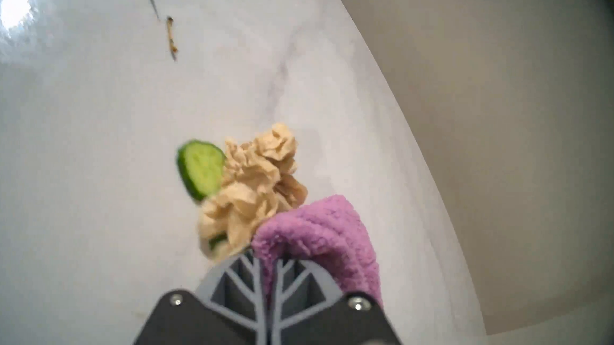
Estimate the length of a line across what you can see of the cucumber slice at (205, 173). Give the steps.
Real span ≈ 2.7 cm
Edge pixels: (188, 140), (215, 192)
Span in pixels = √((215 − 188)² + (192 − 140)²) = 59 px
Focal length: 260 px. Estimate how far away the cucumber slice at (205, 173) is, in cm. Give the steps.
Depth = focal length × real span / span in pixels = 260 × 2.7 / 59 = 11.9 cm
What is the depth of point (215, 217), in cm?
11.4
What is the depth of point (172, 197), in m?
0.10
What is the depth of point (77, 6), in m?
0.10
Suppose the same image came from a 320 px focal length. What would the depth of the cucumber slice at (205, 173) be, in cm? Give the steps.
Depth = focal length × real span / span in pixels = 320 × 2.7 / 59 = 14.6 cm
